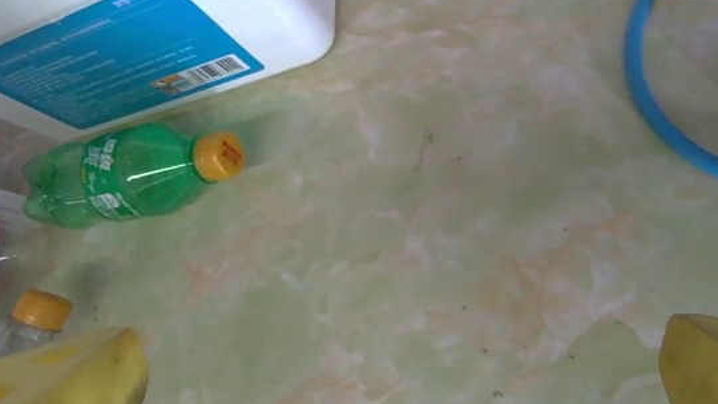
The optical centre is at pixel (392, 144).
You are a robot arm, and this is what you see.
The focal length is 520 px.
Locate the box label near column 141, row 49 in 3D relative to the camera. Output x, y, z in centimetres, where the axes are x right, y down, z forward.
(-16.3, -6.2, 33.5)
Express the location of the green bottle relative to the camera as a 3D vector in centimetres, with the axes being x right, y down, z forward.
(-15.4, 1.6, 31.7)
